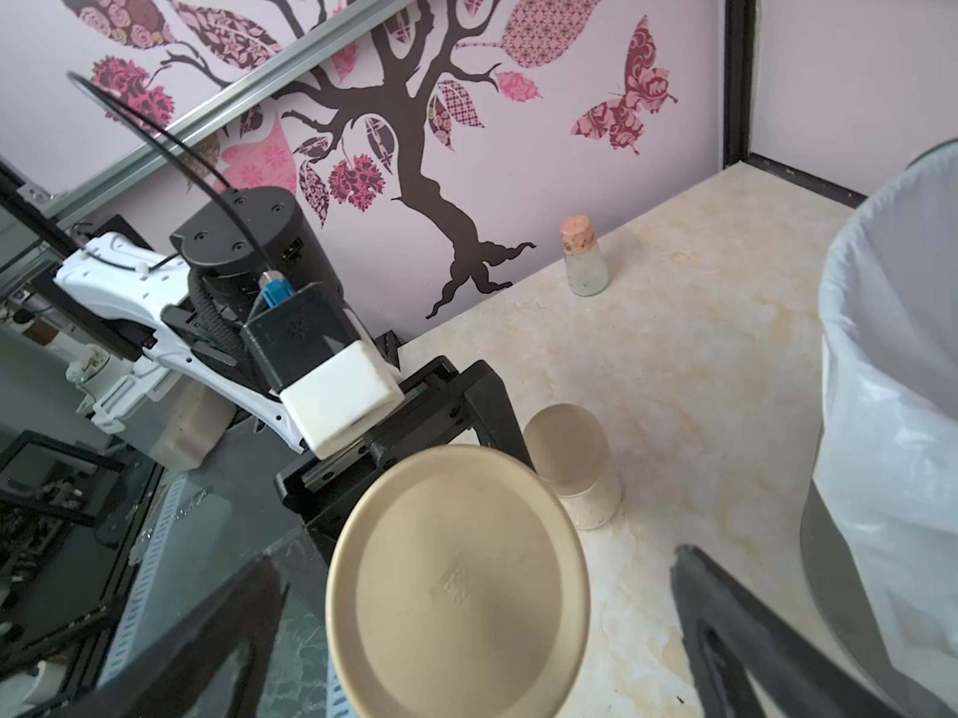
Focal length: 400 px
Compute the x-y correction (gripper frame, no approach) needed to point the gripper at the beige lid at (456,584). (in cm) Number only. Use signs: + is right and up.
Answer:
(-0.7, -3.0)
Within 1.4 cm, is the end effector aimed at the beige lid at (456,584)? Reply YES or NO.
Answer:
NO
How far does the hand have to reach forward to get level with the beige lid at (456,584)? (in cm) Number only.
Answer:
1.8
